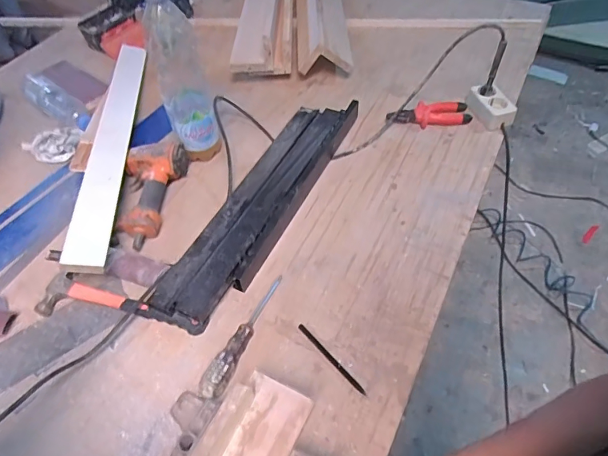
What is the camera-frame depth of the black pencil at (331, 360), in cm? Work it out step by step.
Edges: (298, 325), (366, 395)
Real size across the view ≈ 14.3 cm
Apparent size = √((366 − 298)² + (395 − 325)²) = 98 px
Focal length ≈ 440 px
Distance from the camera = focal length × real size / apparent size = 440 × 14.3 / 98 = 64.2 cm
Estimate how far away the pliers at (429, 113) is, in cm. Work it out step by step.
Edges: (385, 116), (472, 116)
Real size across the view ≈ 18.5 cm
Apparent size = 472 − 385 = 87 px
Distance from the camera = focal length × real size / apparent size = 440 × 18.5 / 87 = 93.6 cm
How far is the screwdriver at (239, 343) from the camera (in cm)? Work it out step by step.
Edges: (278, 276), (216, 398)
Real size across the view ≈ 20.3 cm
Apparent size = √((278 − 216)² + (398 − 276)²) = 137 px
Distance from the camera = focal length × real size / apparent size = 440 × 20.3 / 137 = 65.2 cm
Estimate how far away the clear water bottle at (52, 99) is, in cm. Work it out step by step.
Edges: (24, 80), (87, 125)
Real size across the view ≈ 17.4 cm
Apparent size = √((87 − 24)² + (125 − 80)²) = 77 px
Distance from the camera = focal length × real size / apparent size = 440 × 17.4 / 77 = 99.4 cm
